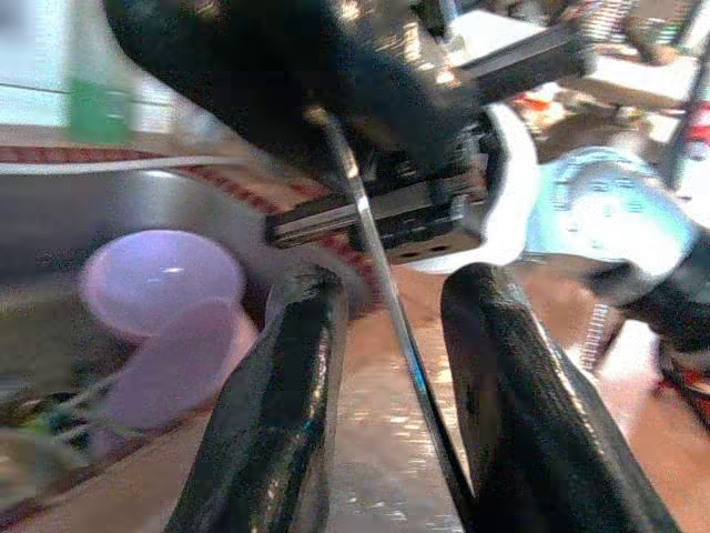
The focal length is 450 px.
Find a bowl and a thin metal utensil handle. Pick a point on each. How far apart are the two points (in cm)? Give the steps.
Bowl: at (151, 274), depth ~ 46.2 cm
Thin metal utensil handle: at (459, 499), depth ~ 7.5 cm
Difference across the image ~ 23.7 cm
Depth difference = 46.2 - 7.5 = 38.7 cm
Distance = sqrt(difference across the image**2 + depth difference**2) = sqrt(23.7**2 + 38.7**2) = 45.4 cm
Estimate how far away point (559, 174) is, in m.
0.209
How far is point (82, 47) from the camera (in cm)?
43.0
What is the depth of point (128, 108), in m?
0.476
